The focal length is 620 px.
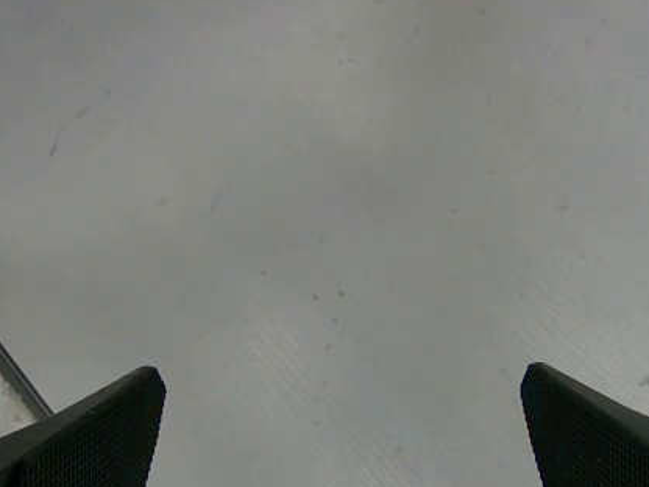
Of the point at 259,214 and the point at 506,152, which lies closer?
the point at 506,152

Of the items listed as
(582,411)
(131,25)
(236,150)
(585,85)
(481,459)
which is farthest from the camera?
(131,25)

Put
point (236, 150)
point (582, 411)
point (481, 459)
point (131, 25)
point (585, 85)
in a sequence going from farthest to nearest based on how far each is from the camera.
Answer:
point (131, 25)
point (236, 150)
point (585, 85)
point (481, 459)
point (582, 411)

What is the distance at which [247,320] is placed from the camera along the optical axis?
37.1 centimetres

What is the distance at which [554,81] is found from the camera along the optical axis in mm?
353

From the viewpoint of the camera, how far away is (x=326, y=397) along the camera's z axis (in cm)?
34.8

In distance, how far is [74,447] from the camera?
100 mm

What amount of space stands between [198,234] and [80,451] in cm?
29.5

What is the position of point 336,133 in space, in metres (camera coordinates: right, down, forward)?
(0.007, -0.067, 0.382)

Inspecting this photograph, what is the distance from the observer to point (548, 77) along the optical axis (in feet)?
1.16

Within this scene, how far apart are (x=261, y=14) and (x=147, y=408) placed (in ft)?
1.10

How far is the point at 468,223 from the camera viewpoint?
1.142 ft

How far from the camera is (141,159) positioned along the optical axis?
1.364 feet

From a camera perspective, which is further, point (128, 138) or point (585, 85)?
point (128, 138)

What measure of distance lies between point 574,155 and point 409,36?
0.12m

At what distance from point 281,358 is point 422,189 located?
0.422ft

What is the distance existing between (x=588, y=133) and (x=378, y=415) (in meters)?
0.20

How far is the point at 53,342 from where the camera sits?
0.40m

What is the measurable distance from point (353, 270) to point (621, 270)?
0.15 metres

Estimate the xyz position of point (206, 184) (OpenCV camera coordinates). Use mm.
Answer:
(-75, -37, 398)

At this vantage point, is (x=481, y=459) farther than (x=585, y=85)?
No

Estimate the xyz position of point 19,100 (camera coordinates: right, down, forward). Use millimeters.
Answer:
(-218, -102, 454)

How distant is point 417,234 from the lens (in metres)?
0.35
